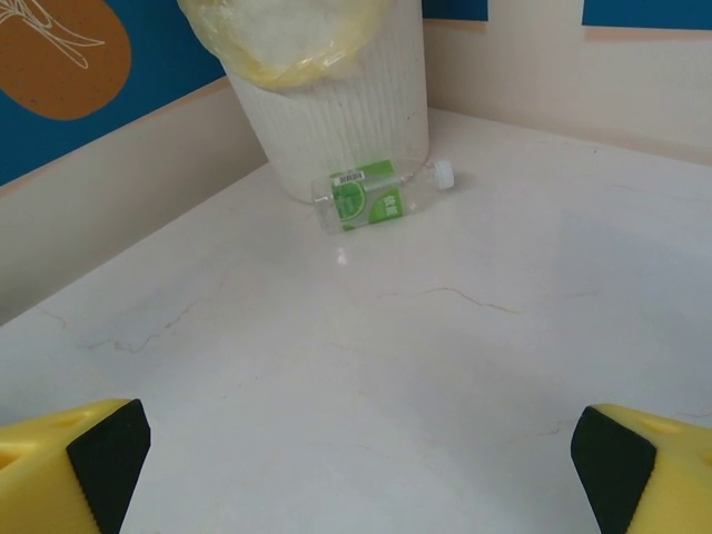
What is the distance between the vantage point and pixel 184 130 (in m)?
0.650

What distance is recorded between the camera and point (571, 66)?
0.510 metres

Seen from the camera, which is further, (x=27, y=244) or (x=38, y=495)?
(x=27, y=244)

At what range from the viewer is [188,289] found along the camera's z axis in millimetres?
505

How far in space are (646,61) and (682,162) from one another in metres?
0.113

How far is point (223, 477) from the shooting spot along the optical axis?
32.8cm

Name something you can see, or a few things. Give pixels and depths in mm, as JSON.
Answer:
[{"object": "bin", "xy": [334, 111], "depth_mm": 462}]

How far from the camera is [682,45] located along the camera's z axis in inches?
16.53

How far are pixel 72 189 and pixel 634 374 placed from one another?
672 mm

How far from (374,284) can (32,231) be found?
47.5cm

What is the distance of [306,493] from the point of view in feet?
1.003

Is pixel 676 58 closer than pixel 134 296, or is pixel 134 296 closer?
pixel 676 58

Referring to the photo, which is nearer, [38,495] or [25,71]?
[38,495]

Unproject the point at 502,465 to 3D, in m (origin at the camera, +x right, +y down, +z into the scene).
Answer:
(0.099, 0.132, 0.290)

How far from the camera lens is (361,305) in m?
0.425

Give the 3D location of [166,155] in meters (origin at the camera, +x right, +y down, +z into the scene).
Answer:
(-0.279, -0.167, 0.648)

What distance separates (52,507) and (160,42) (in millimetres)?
654

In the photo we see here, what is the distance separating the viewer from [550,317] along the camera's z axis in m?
0.364
